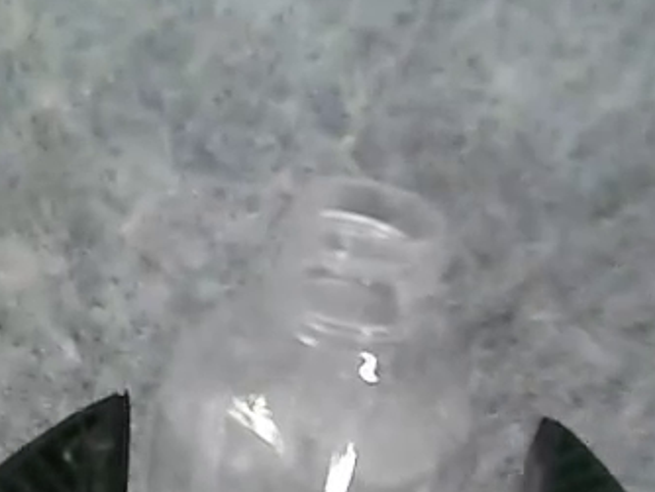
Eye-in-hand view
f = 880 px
In this image, is the spot at pixel 197,344 over 30 centimetres away from the camera? (yes/no)
Answer: No.
What distance is the spot at pixel 232,479 from the camera at, in centimeters?
Answer: 13.6
Say the depth of the spot at pixel 581,53. [centimeters]
Answer: 11.7
Less than 20 centimetres from the camera: is that where the spot at pixel 104,349 is? (yes/no)
Answer: Yes.
How far away from the viewer does the spot at pixel 473,373 sit, in centimeters?
Answer: 13.7
Checking: how far is the spot at pixel 457,485 from the spot at pixel 271,196, in centimeters?
Answer: 5.8
